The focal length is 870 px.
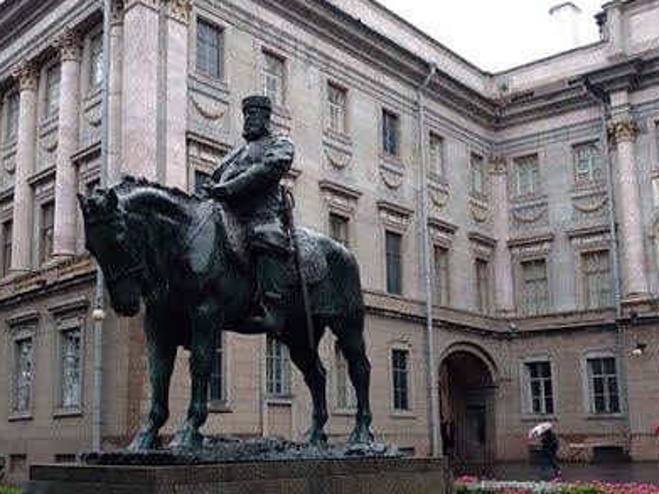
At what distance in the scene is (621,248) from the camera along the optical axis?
118 ft

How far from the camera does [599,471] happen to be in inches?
1095

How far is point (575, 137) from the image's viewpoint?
3820 cm

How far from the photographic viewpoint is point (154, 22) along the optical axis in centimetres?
2443

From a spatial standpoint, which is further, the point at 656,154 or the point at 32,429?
the point at 656,154

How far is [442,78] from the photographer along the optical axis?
120 feet

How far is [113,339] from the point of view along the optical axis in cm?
2276

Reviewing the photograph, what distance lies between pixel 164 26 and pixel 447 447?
1962 cm

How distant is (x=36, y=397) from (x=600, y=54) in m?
27.3

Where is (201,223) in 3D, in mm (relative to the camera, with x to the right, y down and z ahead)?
(-1352, -250, 9145)

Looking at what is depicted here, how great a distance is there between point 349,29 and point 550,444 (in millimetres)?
15776

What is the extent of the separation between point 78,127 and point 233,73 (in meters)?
5.08

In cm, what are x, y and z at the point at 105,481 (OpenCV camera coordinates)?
(-213, 222, 805)

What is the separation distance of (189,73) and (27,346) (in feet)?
32.2

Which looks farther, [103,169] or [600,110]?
[600,110]

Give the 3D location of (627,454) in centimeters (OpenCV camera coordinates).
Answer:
(1137, 794, 3386)

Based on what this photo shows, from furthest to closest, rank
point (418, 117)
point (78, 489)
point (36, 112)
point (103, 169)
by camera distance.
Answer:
point (418, 117), point (36, 112), point (103, 169), point (78, 489)

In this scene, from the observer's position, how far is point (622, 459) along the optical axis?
33.8 meters

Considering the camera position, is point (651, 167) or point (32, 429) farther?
point (651, 167)

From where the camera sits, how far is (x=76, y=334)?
24.4 meters

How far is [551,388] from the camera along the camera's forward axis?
1440 inches

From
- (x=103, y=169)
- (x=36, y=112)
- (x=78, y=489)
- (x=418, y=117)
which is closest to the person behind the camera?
(x=78, y=489)

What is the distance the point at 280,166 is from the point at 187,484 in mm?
3614
